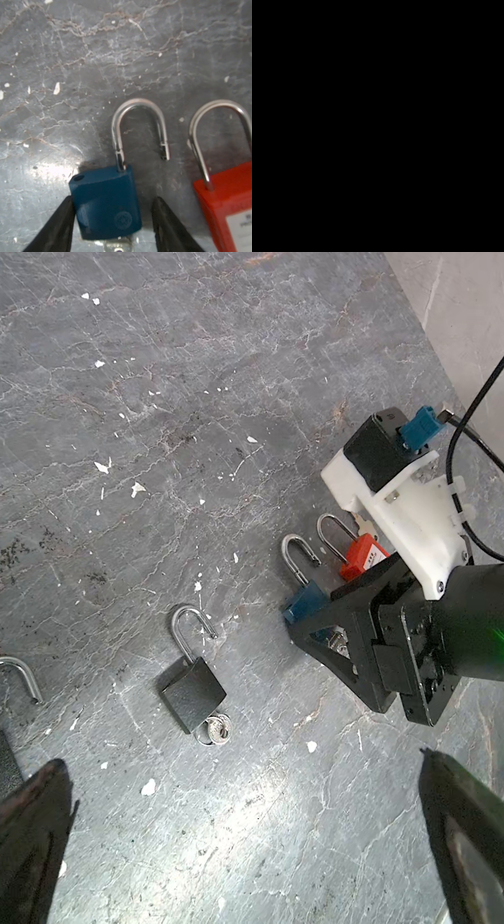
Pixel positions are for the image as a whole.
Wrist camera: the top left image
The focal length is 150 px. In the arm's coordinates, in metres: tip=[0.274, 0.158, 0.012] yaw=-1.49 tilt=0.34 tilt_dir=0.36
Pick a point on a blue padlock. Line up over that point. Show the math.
Blue padlock: at (106, 201)
Where the gripper would land: (112, 203)
Error right in the picture ≈ -0.003 m
Error up in the picture ≈ 0.007 m
Picture right, in the arm's axes = (cos(yaw), sin(yaw)) = (cos(-1.49), sin(-1.49)) = (0.081, -0.997)
Picture up, in the arm's axes = (-sin(yaw), cos(yaw)) = (0.997, 0.081)
Move = error right × picture right + error up × picture up = -0.003 × (0.081, -0.997) + 0.007 × (0.997, 0.081) = (0.007, 0.004) m
Goal = tip + move = (0.274, 0.158) + (0.007, 0.004) = (0.281, 0.162) m
Distance to move = √(0.007² + 0.004²) = 0.008 m
Lined up before moving (within 0.02 m)? 0.008 < 0.02, so yes
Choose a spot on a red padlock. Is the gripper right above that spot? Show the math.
Red padlock: at (246, 204)
Where the gripper would land: (112, 203)
Error right in the picture ≈ 0.064 m
Error up in the picture ≈ 0.015 m
Picture right, in the arm's axes = (cos(yaw), sin(yaw)) = (cos(-1.49), sin(-1.49)) = (0.081, -0.997)
Picture up, in the arm's axes = (-sin(yaw), cos(yaw)) = (0.997, 0.081)
Move = error right × picture right + error up × picture up = 0.064 × (0.081, -0.997) + 0.015 × (0.997, 0.081) = (0.020, -0.063) m
Goal = tip + move = (0.274, 0.158) + (0.020, -0.063) = (0.294, 0.095) m
Distance to move = √(0.020² + (-0.063)²) = 0.066 m
Lined up (within 0.02 m)? 0.066 ≥ 0.02, so no
